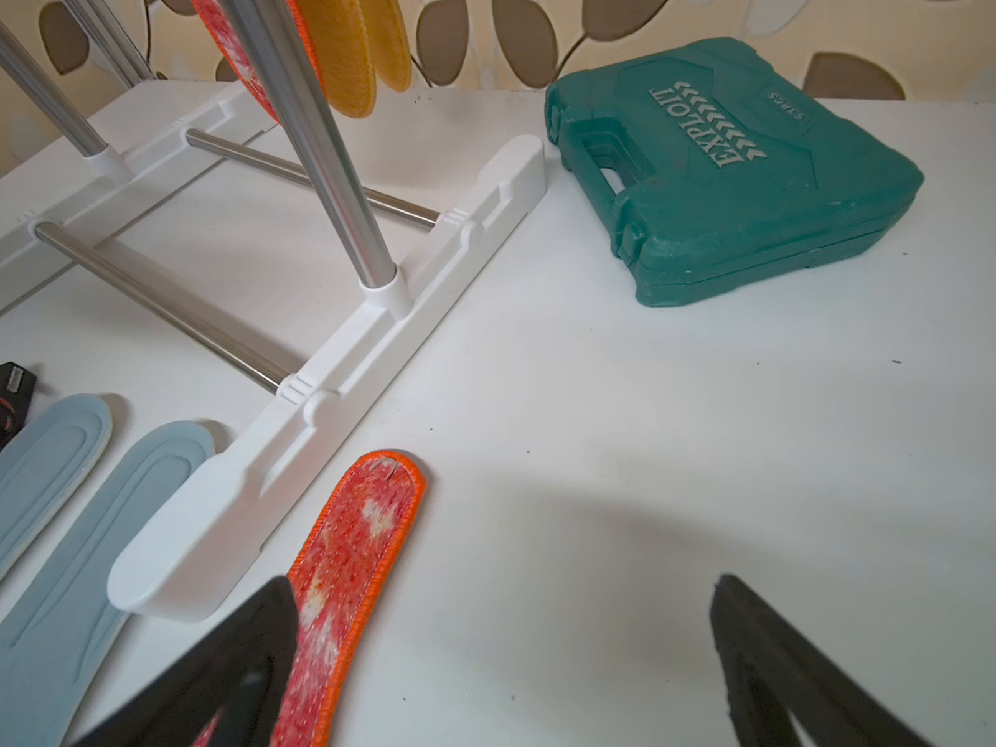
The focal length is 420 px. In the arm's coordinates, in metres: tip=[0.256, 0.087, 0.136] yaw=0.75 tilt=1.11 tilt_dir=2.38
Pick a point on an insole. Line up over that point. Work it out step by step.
Insole: at (10, 701)
Where the gripper would land: (530, 656)
Error right in the image ~ -0.262 m
Error up in the image ~ -0.018 m
Image right, in the arm's axes = (cos(yaw), sin(yaw)) = (cos(0.75), sin(0.75)) = (0.732, 0.682)
Image up, in the arm's axes = (-sin(yaw), cos(yaw)) = (-0.682, 0.732)
Move = error right * image right + error up * image up = -0.262 * (0.732, 0.682) + (-0.018) * (-0.682, 0.732) = (-0.180, -0.192) m
Goal = tip + move = (0.256, 0.087) + (-0.180, -0.192) = (0.076, -0.105) m
Length of the move = sqrt((-0.180)**2 + (-0.192)**2) = 0.263 m
Lined up before the move (within 0.02 m)? 0.263 >= 0.02, so no
